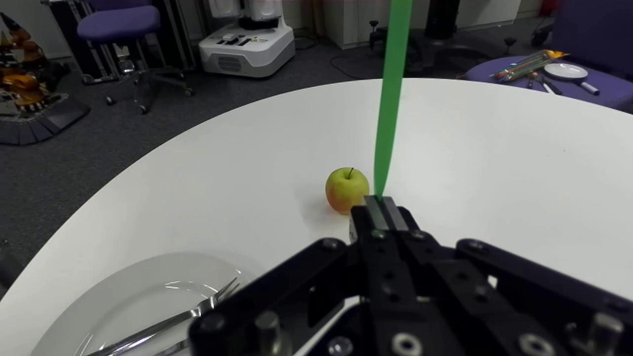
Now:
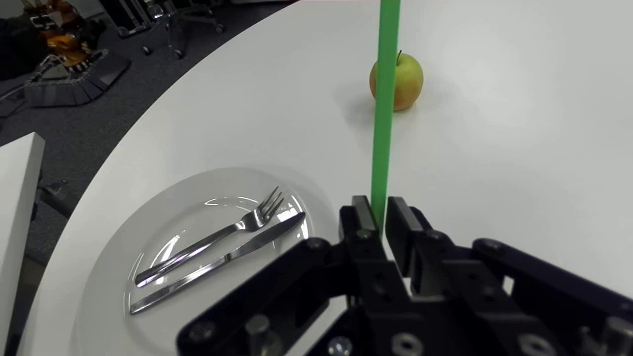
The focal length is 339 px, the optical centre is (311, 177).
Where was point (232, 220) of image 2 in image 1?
[188, 306]
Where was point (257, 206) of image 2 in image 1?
[214, 294]
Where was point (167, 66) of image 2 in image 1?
[129, 119]
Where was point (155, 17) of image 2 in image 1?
[125, 70]
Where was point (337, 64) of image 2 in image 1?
[298, 162]
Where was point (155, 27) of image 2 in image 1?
[123, 81]
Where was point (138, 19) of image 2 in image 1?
[106, 70]
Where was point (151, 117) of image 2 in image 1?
[116, 187]
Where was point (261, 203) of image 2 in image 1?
[218, 291]
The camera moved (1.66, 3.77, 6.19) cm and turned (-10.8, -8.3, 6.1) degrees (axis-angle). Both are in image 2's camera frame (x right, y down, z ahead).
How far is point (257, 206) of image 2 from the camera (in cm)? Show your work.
Match in image 1: (214, 294)
Lens distortion: small
Without the rotation = (214, 294) rotated by (10.8, 8.3, -6.1) degrees = (277, 230)
Parallax in y = 230 - 206 = 24 px
Pixels from centre = 230 - 177 = 53 px
Depth = (focal length * move down - pixels from centre * move ahead) / parallax = (339 * 3.77 - 53 * 6.19) / 24 = (1278.03 - 328.07) / 24 = 949.96 / 24 = 39.6 cm
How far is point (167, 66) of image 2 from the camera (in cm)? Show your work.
Match in image 1: (129, 119)
Lens distortion: small
Without the rotation = (129, 119) rotated by (10.8, 8.3, -6.1) degrees = (173, 74)
Parallax in y = 74 - 66 = 8 px, too small to triangulate
Estimated depth ~ 233.7 cm
